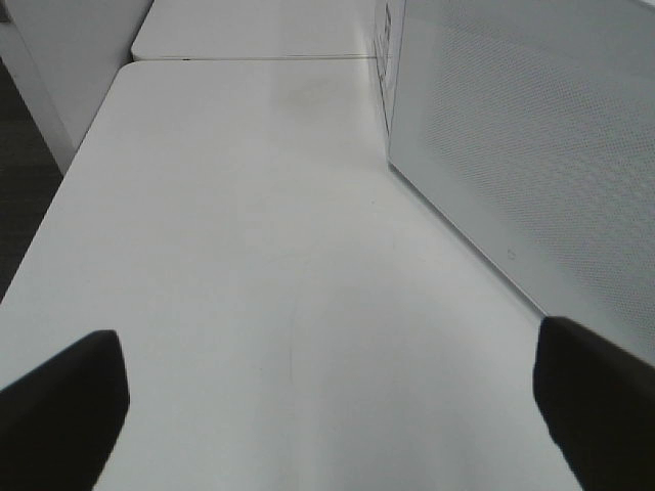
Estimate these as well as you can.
How far is the surface at [96, 142] from me, looking through this camera? Answer: approximately 57.4 cm
Camera-to-surface at [97, 374] range? Answer: approximately 10.6 cm
Let me know the depth of the surface at [320, 360]. Answer: approximately 39.0 cm
camera to the surface at [20, 389] distance pls Answer: approximately 9.0 cm
The surface at [92, 144] vs the surface at [342, 35]: is the first one farther from the camera? Answer: no
